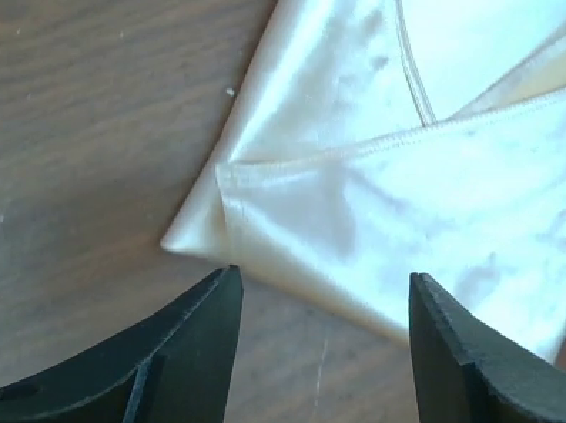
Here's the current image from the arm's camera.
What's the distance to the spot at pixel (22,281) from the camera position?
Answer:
25 cm
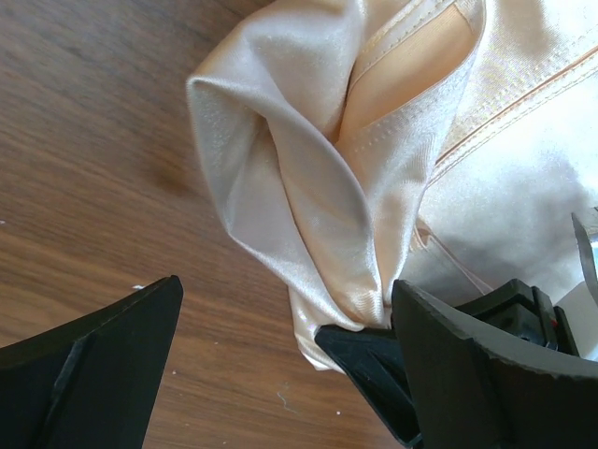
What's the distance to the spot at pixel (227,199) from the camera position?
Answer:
16 cm
